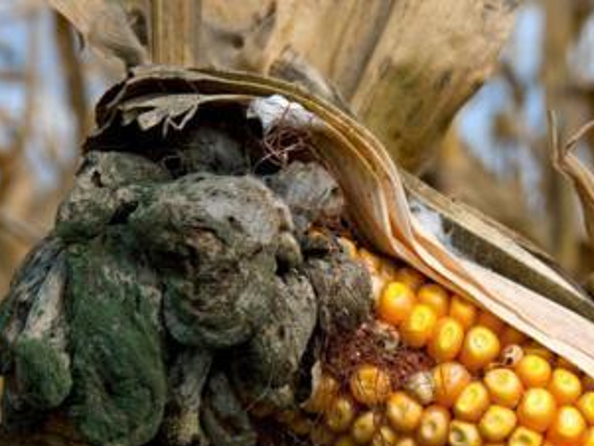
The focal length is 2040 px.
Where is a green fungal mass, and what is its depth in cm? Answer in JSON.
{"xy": [176, 300], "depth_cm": 44.1}
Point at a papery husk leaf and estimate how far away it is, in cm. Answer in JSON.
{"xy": [409, 222], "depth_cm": 48.0}
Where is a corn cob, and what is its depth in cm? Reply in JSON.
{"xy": [472, 413], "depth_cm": 47.2}
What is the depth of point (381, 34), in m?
0.553
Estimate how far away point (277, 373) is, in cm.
44.7
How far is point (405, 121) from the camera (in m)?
0.558
